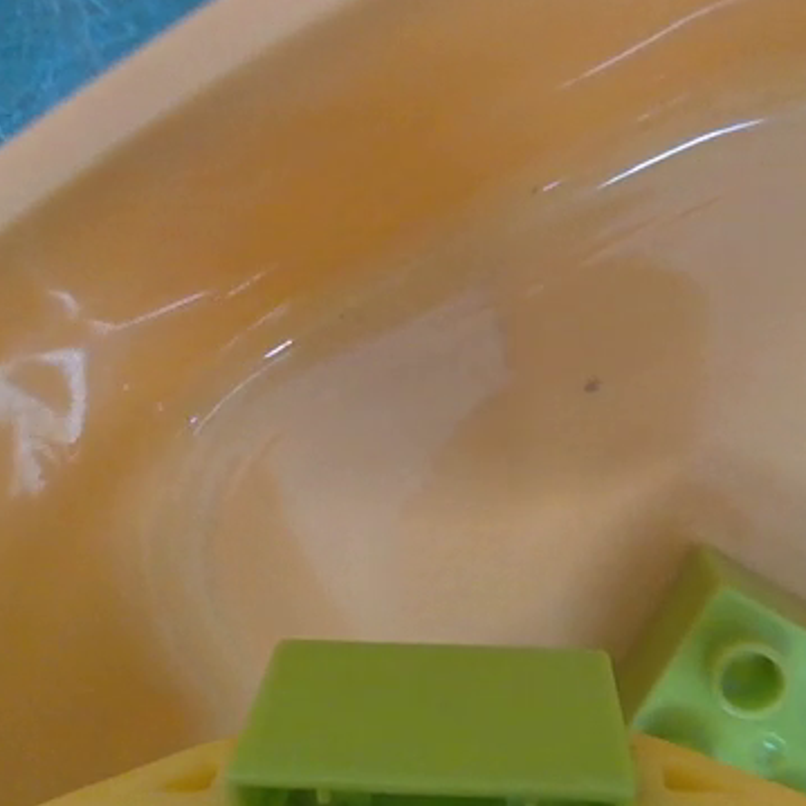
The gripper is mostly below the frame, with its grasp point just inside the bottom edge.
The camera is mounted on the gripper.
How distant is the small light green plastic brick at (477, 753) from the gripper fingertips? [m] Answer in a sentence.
I'd put it at 0.03 m.

